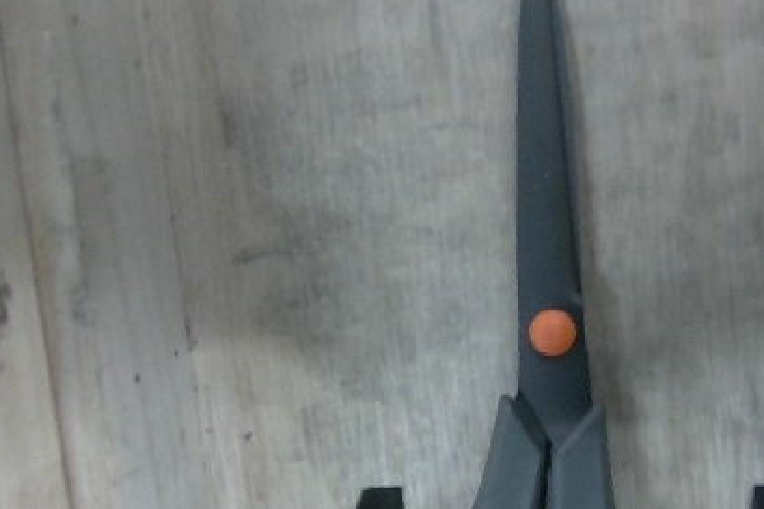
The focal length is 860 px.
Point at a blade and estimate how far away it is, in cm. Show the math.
Location: (554, 385)
Opposite edges: (517, 199), (573, 197)
Size in pixels = sqrt((573 - 517)^2 + (199 - 197)^2) = 56 px
Physical size ≈ 1.2 cm
Distance from the camera = focal length * physical size / size in pixels = 860 * 1.2 / 56 = 18.4 cm
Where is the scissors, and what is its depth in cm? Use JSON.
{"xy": [546, 498], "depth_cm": 18.5}
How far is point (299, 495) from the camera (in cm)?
20.0
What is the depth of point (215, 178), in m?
0.194
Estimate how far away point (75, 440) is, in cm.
16.3
